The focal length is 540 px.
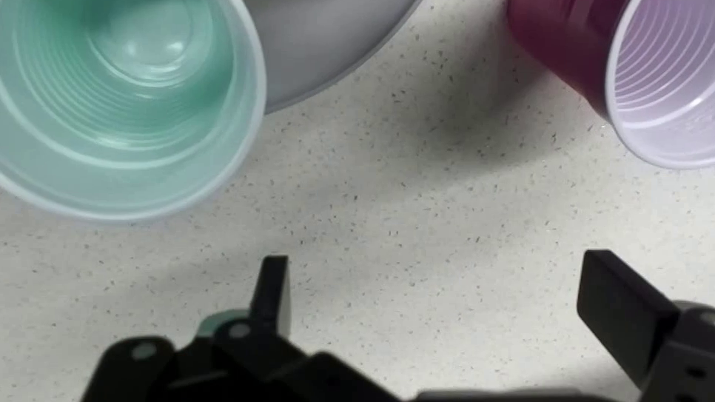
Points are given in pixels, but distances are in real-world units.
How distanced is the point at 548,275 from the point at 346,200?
0.163 metres

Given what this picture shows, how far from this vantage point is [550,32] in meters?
0.246

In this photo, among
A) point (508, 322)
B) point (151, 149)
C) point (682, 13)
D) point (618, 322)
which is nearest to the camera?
point (618, 322)

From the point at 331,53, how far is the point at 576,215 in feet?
0.665

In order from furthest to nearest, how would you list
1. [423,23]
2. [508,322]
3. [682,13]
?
[508,322] > [423,23] > [682,13]

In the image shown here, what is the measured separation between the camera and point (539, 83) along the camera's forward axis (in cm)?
31.9

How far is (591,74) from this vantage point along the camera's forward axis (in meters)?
0.207

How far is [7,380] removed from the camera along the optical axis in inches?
13.40

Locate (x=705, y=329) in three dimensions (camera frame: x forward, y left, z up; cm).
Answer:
(11.3, -7.1, -2.6)

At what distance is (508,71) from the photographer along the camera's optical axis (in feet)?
1.022

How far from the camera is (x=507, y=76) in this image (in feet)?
1.026

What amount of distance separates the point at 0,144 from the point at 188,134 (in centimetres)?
6.5

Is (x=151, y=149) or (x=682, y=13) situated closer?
(x=151, y=149)

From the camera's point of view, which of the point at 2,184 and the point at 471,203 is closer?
the point at 2,184

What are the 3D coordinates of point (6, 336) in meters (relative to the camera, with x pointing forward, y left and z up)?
(0.325, 0.219, -0.084)

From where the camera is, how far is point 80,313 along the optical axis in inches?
12.93

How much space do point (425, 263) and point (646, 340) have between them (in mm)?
236

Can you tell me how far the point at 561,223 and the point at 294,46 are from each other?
21.5 cm

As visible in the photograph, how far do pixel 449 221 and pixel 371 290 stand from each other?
0.070 m

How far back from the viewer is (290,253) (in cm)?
33.9

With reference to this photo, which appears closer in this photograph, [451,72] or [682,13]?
[682,13]

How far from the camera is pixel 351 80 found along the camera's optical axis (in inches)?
11.62

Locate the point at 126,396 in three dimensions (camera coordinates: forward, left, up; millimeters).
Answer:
(90, 39, -33)
